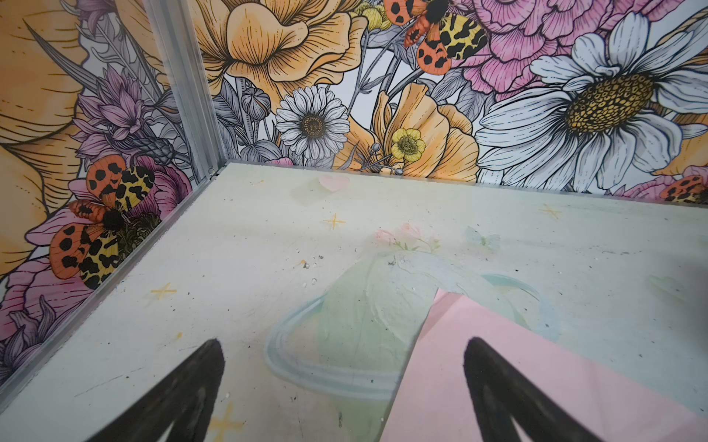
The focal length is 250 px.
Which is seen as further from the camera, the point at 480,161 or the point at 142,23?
the point at 480,161

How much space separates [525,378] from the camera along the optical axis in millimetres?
71

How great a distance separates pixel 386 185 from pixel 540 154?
0.269m

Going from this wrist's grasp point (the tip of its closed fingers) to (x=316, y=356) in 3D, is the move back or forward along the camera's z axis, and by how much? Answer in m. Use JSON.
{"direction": "forward", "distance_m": 0.111}

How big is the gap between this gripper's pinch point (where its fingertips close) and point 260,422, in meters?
0.128

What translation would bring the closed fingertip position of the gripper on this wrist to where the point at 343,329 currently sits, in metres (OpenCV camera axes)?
(-0.001, 0.048, 0.130)

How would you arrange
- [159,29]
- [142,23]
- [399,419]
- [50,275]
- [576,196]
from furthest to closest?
[576,196] > [159,29] > [142,23] > [50,275] > [399,419]

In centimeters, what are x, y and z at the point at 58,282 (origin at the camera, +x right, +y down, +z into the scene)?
(-29.2, 6.7, 25.3)

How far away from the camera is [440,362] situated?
0.204m

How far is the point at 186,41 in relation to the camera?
0.368 metres

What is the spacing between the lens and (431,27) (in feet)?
1.116

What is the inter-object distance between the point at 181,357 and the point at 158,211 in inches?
10.16

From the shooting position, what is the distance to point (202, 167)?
0.458m

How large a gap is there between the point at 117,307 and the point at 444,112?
46.9cm

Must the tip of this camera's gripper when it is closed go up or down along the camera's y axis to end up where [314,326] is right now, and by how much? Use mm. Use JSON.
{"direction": "down", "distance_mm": 45}

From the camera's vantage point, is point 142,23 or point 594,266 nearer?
point 594,266

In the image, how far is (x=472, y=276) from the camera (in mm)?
276

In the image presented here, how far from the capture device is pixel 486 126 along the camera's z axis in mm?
406

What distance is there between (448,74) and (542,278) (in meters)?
0.285

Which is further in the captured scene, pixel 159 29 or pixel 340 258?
pixel 159 29

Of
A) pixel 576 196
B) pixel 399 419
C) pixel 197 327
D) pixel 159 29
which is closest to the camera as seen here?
pixel 399 419

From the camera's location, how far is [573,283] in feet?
0.905

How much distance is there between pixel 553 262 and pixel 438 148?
229mm

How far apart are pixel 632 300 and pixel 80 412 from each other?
1.627 feet

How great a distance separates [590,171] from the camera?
1.419 feet

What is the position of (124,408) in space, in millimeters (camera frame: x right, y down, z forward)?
(-154, 128, 173)

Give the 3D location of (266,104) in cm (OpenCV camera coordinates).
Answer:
(-13.4, -17.2, 42.5)
